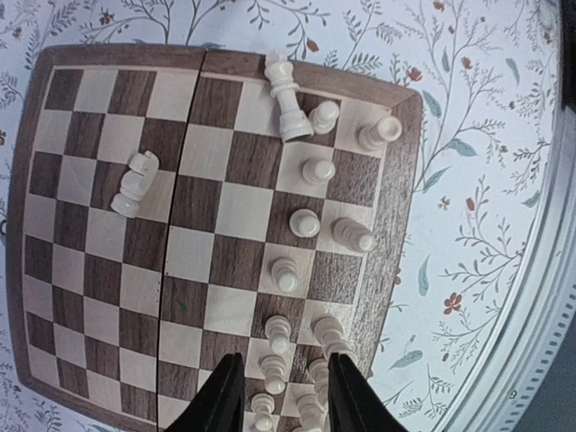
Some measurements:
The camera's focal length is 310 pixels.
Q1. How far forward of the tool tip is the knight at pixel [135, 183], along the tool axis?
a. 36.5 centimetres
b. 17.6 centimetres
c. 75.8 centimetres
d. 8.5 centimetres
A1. d.

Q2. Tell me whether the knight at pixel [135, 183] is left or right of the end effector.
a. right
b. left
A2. b.

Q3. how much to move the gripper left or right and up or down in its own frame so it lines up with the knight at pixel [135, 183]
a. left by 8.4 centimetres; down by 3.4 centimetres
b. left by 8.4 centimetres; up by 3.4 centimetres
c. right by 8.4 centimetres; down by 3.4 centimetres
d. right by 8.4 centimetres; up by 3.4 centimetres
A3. b.

